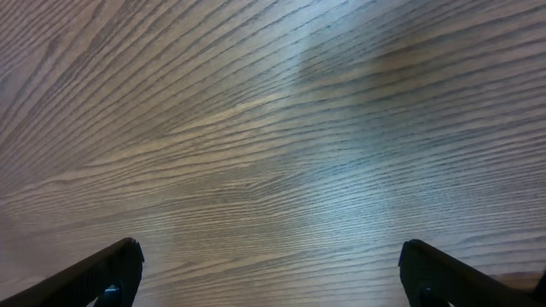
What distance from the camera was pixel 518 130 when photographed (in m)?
0.180

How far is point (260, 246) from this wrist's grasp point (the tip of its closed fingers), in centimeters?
21.8

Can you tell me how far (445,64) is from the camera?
175mm

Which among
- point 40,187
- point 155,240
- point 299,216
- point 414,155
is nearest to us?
point 414,155

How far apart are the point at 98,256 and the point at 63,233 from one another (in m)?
0.443

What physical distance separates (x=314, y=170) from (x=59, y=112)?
282mm

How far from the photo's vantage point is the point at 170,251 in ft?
1.165

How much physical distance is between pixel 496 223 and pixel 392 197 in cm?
7.9

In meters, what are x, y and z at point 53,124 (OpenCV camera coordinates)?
(-0.247, -0.032, 0.312)

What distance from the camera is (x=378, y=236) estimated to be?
0.250 meters

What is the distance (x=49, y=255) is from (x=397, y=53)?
0.593 metres

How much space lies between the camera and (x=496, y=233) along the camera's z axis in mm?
215

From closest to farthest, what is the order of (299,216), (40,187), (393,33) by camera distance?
(393,33), (299,216), (40,187)

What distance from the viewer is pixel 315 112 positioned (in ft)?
0.706

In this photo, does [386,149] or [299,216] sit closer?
[386,149]

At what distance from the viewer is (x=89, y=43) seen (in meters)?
0.248

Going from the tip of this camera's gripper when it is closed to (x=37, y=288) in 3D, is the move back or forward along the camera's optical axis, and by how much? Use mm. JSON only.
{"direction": "back", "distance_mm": 35}

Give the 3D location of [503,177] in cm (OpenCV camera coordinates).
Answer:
(16.6, 1.8, 19.5)

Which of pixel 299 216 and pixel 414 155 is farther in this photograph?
pixel 299 216

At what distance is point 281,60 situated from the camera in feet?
0.671

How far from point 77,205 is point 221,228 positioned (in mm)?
217

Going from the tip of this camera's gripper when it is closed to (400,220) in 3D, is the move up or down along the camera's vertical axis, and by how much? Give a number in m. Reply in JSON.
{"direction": "down", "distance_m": 0.023}

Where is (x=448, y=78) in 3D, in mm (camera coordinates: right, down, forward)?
(115, -48, 178)

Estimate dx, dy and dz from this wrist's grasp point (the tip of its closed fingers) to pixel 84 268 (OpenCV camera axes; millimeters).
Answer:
(-46, -6, -26)

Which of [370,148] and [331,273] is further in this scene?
[331,273]

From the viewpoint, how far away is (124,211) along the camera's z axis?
345 mm

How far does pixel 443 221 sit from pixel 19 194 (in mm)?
543
